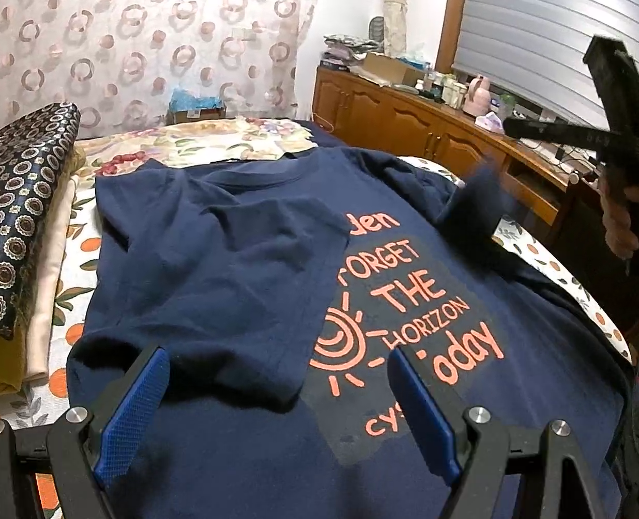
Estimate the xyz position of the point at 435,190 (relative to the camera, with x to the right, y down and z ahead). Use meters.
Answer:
(0.143, -0.084, 0.368)

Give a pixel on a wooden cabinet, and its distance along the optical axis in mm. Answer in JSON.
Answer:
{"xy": [415, 118], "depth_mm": 1459}

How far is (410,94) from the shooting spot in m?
1.52

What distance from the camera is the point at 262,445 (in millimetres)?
137

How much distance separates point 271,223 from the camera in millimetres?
248

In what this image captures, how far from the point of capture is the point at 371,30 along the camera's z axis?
6.192ft

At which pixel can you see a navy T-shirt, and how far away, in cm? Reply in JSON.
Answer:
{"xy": [234, 252], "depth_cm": 22.5}

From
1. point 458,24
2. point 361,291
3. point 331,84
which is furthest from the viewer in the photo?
point 331,84

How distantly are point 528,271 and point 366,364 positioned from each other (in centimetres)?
20.0

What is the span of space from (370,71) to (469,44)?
2.197 feet

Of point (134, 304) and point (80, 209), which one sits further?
point (80, 209)

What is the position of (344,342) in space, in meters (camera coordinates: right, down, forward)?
(0.016, 0.052, 0.198)

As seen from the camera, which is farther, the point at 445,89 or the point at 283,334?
the point at 445,89

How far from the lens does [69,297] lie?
177 millimetres

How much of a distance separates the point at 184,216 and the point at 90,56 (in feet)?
6.15

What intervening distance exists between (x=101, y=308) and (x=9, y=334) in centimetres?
6.8

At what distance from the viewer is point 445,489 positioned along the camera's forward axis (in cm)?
13.1

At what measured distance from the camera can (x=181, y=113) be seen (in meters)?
1.58

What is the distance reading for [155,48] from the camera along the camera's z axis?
4.563 feet
